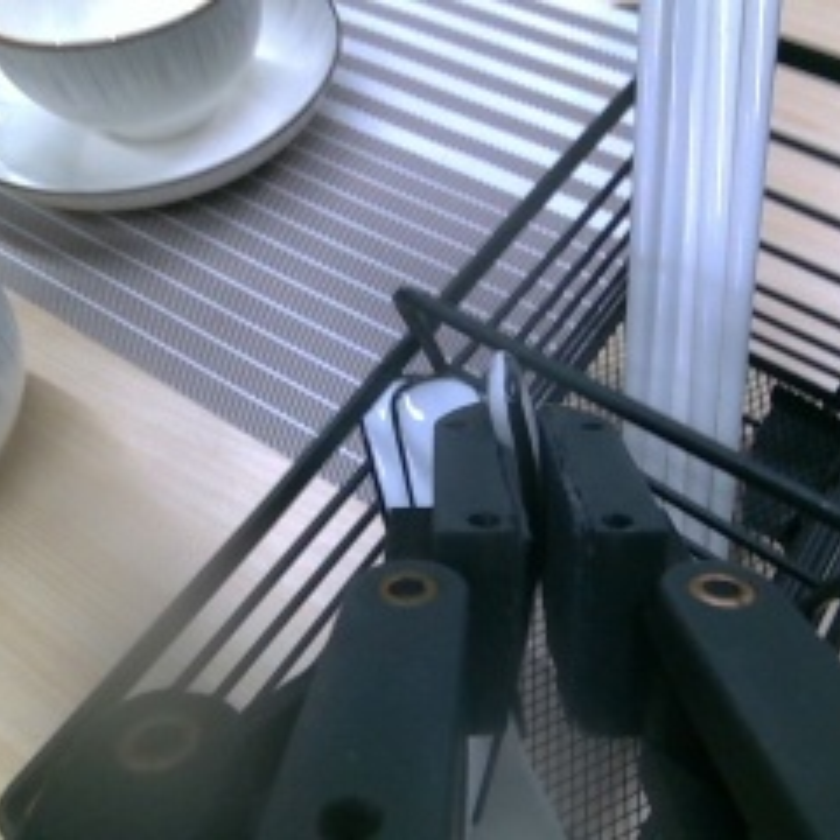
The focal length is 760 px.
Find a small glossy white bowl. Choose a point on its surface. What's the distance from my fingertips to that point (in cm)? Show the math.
Where the fingertips would meet: at (509, 462), depth ≈ 11.2 cm
Small glossy white bowl: at (127, 64), depth ≈ 27.7 cm
Ahead = object depth - fingertip depth = 27.7 - 11.2 = 16.5 cm
Right of the fingertips ≈ -12.7 cm
Down from the fingertips ≈ -13.6 cm
Total distance = √(ahead² + right² + down²) = √(16.5² + (-12.7)² + (-13.6)²) = 24.9 cm
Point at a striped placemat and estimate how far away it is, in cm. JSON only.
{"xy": [225, 288], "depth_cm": 30.6}
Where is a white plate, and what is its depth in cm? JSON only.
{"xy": [78, 169], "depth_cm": 33.4}
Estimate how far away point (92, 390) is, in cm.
28.2
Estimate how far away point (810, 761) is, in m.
0.05
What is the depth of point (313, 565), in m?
0.24
